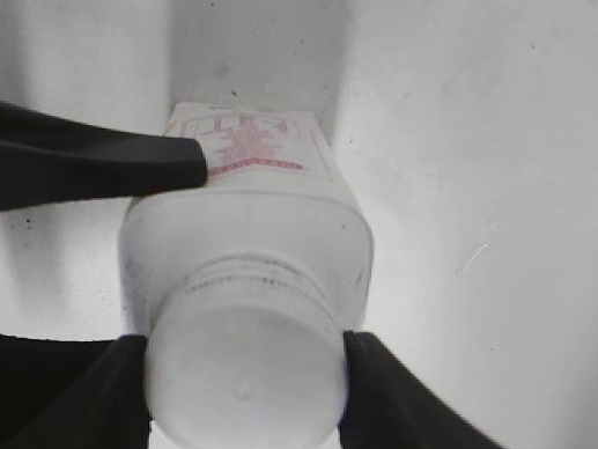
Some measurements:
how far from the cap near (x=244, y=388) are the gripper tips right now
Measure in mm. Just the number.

19

